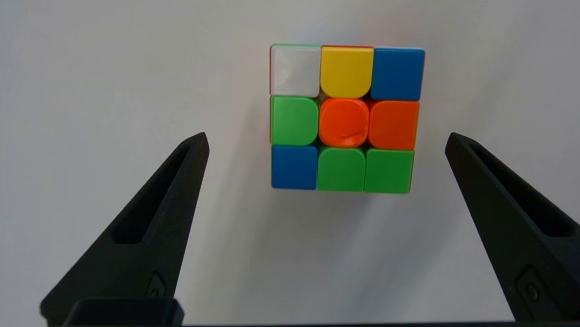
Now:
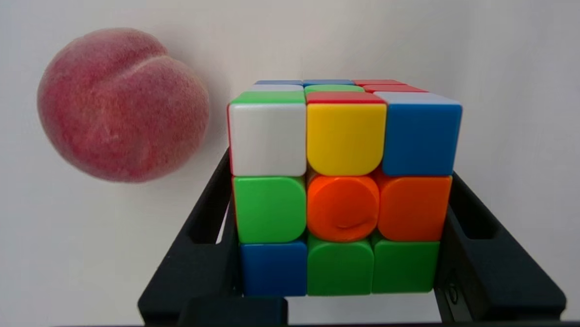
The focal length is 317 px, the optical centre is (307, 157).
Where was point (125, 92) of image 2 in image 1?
out of view
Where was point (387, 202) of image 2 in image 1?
moved
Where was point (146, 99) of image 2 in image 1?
out of view
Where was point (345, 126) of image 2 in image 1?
moved
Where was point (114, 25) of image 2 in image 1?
out of view
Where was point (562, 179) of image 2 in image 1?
out of view
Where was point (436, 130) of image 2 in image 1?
on the gripper
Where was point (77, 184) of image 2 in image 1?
out of view
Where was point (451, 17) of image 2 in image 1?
out of view
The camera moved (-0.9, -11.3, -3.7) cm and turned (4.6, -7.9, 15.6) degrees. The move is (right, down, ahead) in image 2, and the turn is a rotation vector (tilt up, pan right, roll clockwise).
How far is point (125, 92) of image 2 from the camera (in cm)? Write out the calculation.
Same point in image 1: out of view, so can't triangulate
Estimated depth ≈ 12.7 cm
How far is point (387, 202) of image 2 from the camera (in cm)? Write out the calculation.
Same point in image 1: it moved, so can't triangulate
Estimated depth ≈ 8.7 cm
